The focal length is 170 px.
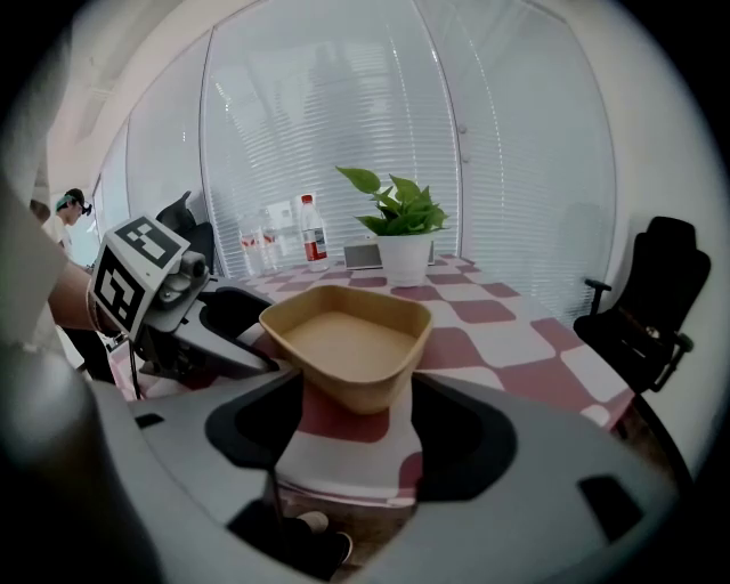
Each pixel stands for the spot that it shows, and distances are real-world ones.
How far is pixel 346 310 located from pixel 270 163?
0.670 meters

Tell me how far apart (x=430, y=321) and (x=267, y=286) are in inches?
16.44

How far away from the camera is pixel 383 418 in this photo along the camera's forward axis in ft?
0.353

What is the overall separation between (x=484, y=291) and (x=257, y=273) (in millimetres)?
664

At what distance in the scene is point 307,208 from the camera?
0.455 meters

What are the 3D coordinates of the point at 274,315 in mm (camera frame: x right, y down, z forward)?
(-100, 27, 193)

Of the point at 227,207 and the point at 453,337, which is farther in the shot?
the point at 227,207

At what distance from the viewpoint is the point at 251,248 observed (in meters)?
0.536

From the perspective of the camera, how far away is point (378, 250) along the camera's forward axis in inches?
17.46

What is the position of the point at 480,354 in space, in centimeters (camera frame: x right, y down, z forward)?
(12.2, 6.1, 14.5)

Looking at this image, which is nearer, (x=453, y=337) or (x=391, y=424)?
(x=391, y=424)

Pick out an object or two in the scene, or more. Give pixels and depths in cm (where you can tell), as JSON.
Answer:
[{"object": "container", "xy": [346, 341], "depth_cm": 18.8}, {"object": "black office chair", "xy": [655, 298]}]

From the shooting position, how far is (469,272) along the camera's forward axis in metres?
0.361

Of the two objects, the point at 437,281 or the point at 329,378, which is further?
the point at 437,281

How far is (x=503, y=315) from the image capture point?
0.194 metres

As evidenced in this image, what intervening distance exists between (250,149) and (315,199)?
36.4 centimetres

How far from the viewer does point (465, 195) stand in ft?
1.575

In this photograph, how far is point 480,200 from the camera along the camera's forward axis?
48.4cm
